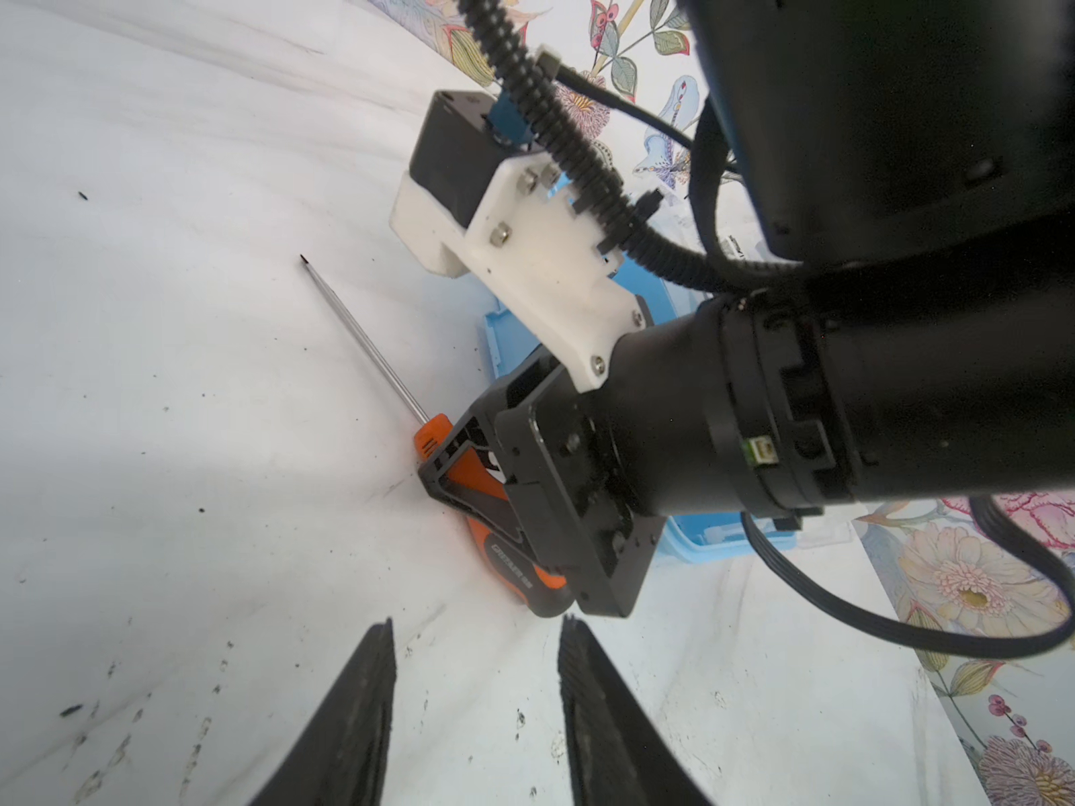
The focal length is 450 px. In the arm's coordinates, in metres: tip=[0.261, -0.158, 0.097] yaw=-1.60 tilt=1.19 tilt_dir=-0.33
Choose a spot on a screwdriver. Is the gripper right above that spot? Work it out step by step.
Screwdriver: at (542, 602)
Spot straight below the gripper: (317, 687)
Gap right in the picture ~ 0.092 m
Gap up in the picture ~ 0.033 m
Picture right, in the arm's axes = (cos(yaw), sin(yaw)) = (cos(-1.60), sin(-1.60)) = (-0.029, -1.000)
Picture up, in the arm's axes = (-sin(yaw), cos(yaw)) = (1.000, -0.029)
Move = gap right * picture right + gap up * picture up = 0.092 * (-0.029, -1.000) + 0.033 * (1.000, -0.029) = (0.030, -0.093) m
Goal = tip + move = (0.261, -0.158) + (0.030, -0.093) = (0.291, -0.251) m
Distance to move = sqrt(0.030**2 + (-0.093)**2) = 0.098 m
Lined up (within 0.02 m)? 0.098 >= 0.02, so no
